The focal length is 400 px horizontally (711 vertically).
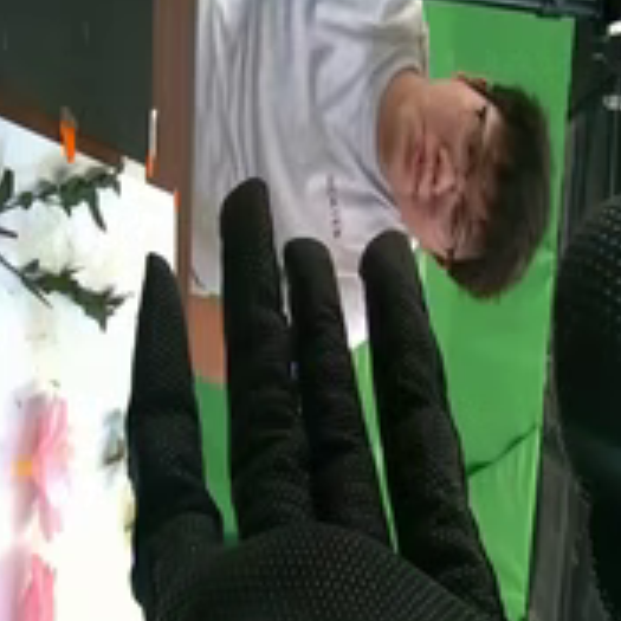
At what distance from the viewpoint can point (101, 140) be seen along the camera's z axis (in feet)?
0.944

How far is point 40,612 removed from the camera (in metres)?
0.224

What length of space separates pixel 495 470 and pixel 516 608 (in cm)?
29.4

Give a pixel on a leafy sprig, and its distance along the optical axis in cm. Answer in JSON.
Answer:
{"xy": [51, 275], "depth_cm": 24.1}

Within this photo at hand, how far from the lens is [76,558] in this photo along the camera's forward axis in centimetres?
27.8

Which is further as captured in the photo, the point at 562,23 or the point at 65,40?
the point at 562,23

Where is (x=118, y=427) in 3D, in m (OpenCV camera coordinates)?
(-0.157, 0.054, 0.330)

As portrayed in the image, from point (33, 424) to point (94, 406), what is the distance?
0.062 m

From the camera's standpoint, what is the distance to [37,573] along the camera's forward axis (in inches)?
9.19

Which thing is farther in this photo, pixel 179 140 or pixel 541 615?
pixel 541 615

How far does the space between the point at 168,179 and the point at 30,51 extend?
19.7cm

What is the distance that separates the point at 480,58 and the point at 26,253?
1396mm

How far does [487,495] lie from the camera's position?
1380mm

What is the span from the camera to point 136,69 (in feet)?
1.101

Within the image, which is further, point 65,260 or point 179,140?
point 179,140

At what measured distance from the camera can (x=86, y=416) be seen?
0.285 meters

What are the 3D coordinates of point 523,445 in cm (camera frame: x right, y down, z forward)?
(74.5, 26.6, 137.2)

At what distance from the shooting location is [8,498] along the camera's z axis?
8.42 inches
